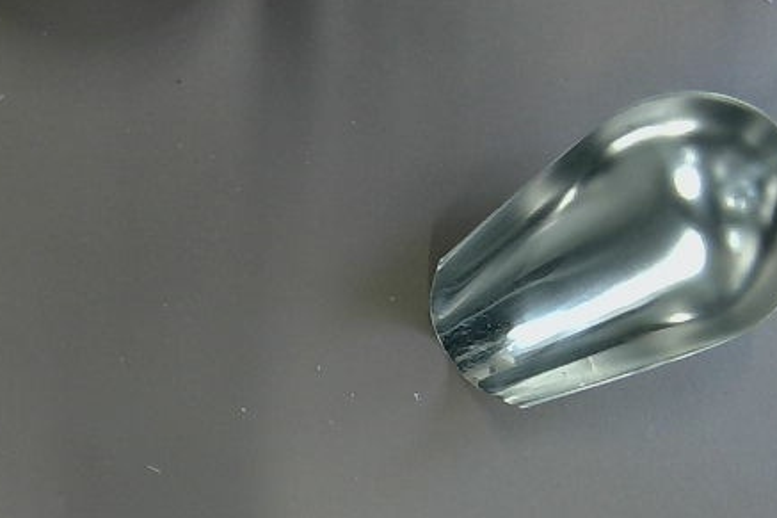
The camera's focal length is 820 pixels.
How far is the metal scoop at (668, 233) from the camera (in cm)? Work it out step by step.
True span ≈ 9.8 cm
Endpoints: (624, 112), (711, 348)
Apparent span = √((711 − 624)² + (348 − 112)²) = 252 px
Distance from the camera = focal length × true span / apparent span = 820 × 9.8 / 252 = 31.9 cm
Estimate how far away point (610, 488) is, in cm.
35.2
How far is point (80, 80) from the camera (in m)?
0.36
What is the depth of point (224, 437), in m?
0.36
